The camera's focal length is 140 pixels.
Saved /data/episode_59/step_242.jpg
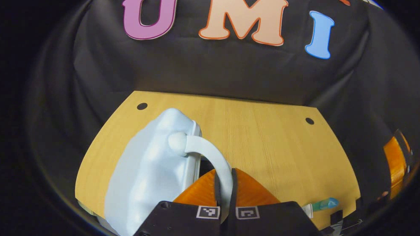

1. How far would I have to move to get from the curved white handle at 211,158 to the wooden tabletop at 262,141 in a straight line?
About 38.3cm.
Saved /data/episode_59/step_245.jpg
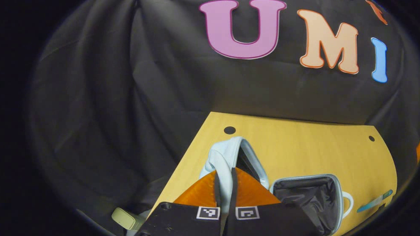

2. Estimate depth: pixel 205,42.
About 46.9cm.
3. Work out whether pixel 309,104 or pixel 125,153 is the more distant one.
Pixel 125,153.
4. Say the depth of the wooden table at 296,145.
About 45.2cm.
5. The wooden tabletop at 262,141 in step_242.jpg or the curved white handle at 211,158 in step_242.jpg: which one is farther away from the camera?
The wooden tabletop.
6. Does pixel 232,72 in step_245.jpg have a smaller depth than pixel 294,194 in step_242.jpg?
No.
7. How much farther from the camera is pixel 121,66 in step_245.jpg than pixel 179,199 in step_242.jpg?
41.6cm.
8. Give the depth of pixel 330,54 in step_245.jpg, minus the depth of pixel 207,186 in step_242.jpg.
20.4cm.
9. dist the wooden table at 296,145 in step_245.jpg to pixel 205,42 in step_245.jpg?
About 60.0cm.
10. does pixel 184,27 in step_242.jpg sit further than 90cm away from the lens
No.
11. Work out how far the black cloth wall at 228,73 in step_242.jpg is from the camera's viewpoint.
About 54.4cm.
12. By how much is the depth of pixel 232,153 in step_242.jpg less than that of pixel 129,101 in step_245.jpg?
17.6cm.
